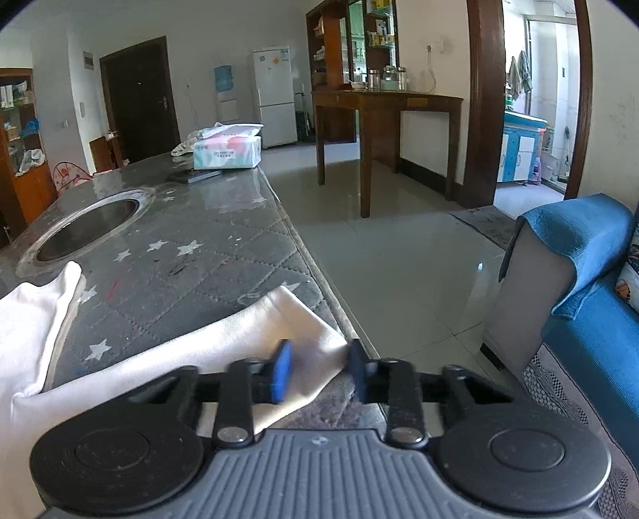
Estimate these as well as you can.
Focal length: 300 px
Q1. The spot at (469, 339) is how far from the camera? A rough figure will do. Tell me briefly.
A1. Around 0.98 meters.

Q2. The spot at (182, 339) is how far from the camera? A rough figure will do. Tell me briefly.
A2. Around 0.17 meters.

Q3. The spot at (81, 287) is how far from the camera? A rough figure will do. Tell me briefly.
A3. Around 0.25 meters.

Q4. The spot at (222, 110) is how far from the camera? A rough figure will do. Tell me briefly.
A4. Around 3.59 meters.

